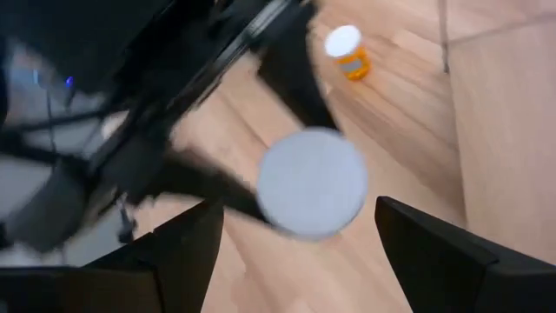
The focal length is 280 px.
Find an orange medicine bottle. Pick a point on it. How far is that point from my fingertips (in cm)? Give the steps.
Where the fingertips would meet: pixel (302, 206), depth: about 10.9 cm
Orange medicine bottle: pixel (344, 49), depth: about 34.8 cm
Forward = object depth - fingertip depth = 34.8 - 10.9 = 23.9 cm
Right of the fingertips: about 7.6 cm
Down from the fingertips: about -15.4 cm
Total distance = sqrt(forward^2 + right^2 + down^2) = sqrt(23.9^2 + 7.6^2 + (-15.4)^2) = 29.4 cm
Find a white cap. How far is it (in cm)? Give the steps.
Location: (311, 183)
Opposite edges: (257, 183), (367, 183)
Apparent span = 367 - 257 = 110 px
Physical span: about 4.5 cm
Distance from the camera = focal length * physical span / apparent span = 280 * 4.5 / 110 = 11.5 cm
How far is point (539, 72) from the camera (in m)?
0.25
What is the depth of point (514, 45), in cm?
26.6
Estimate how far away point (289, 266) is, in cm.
37.3
